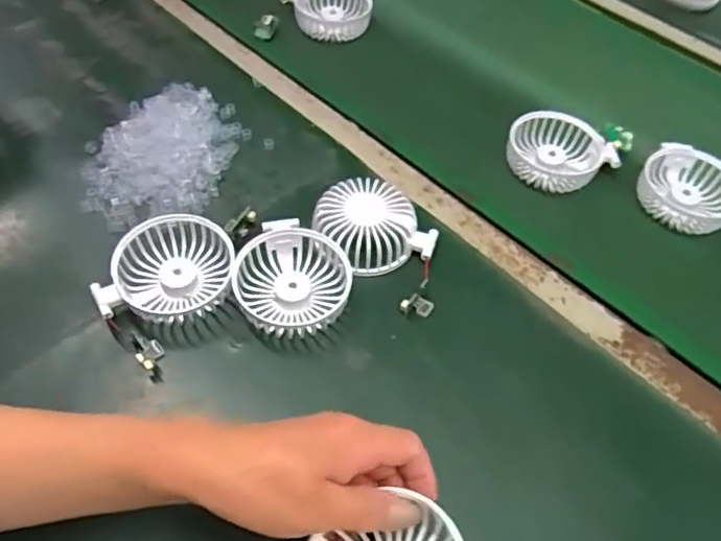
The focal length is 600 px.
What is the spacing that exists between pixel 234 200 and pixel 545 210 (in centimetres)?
29.6

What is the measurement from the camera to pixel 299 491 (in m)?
0.305

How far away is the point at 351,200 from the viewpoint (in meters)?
0.509

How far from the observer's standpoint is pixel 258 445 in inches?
12.43

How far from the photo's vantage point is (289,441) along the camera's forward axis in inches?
12.51

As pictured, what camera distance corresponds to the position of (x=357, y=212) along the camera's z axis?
50.0 cm

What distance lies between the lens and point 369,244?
1.629 ft

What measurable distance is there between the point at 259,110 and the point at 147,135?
11.5 cm

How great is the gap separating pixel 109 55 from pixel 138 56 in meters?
0.035

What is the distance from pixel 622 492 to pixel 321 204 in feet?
1.030

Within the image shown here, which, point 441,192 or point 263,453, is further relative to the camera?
point 441,192

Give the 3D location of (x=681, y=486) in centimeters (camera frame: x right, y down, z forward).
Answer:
(21.8, 14.6, 40.7)

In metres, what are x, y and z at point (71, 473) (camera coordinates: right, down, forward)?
(-0.151, 0.106, 0.314)

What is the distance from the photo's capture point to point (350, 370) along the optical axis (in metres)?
0.456

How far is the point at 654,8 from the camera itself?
2.674 ft

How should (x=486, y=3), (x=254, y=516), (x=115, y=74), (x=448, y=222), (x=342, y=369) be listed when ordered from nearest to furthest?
1. (x=254, y=516)
2. (x=342, y=369)
3. (x=448, y=222)
4. (x=115, y=74)
5. (x=486, y=3)

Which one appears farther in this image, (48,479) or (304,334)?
(304,334)

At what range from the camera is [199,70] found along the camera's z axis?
2.101 ft

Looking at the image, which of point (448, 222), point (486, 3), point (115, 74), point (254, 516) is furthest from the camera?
point (486, 3)

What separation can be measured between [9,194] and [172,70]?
207 mm

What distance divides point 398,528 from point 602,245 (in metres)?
0.352

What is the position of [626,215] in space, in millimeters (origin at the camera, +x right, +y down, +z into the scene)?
(255, -53, 577)

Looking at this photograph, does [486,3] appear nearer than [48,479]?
No
